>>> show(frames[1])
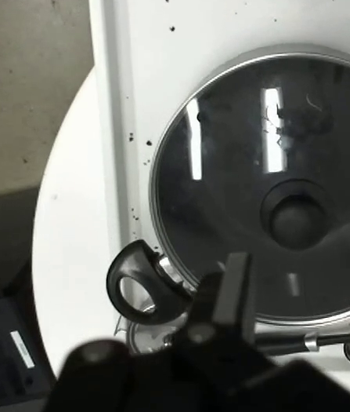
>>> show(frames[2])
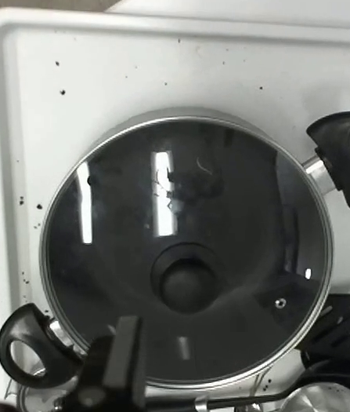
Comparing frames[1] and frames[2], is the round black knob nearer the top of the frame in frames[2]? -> no
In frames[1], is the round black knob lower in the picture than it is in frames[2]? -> no
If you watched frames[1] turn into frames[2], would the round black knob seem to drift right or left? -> left
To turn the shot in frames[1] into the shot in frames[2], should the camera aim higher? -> yes
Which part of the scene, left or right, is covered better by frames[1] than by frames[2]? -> left
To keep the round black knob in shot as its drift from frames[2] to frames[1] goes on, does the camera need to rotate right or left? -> right
